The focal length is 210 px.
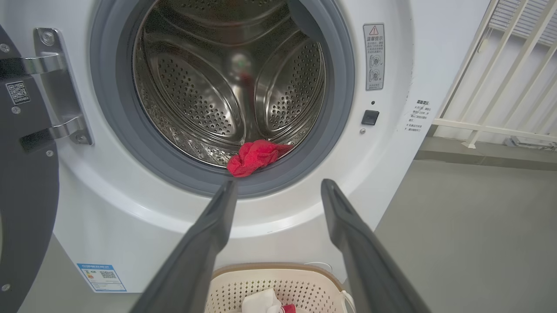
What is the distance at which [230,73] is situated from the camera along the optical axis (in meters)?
0.59

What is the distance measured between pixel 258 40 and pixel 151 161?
0.42 m

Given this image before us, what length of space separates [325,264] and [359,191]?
0.716ft

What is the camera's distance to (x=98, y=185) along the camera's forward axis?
312 mm

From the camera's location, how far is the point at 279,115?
2.198 feet

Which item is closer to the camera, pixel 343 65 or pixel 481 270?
pixel 343 65

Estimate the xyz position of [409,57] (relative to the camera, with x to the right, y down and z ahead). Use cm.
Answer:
(16.7, -14.2, 26.3)

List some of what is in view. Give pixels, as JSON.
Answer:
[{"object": "door", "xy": [26, 196]}]

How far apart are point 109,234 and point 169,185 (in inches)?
5.73

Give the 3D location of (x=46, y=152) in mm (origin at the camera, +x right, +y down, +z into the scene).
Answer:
(-268, -19, 231)

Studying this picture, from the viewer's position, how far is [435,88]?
0.29 metres

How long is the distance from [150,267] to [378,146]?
48.6cm

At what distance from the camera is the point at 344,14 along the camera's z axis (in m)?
0.24

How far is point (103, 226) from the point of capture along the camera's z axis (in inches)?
13.65

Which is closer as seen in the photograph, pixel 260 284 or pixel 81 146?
pixel 81 146

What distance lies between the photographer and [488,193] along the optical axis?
3.686ft

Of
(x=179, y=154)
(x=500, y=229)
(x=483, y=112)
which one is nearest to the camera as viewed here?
(x=179, y=154)

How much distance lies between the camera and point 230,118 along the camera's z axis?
660mm
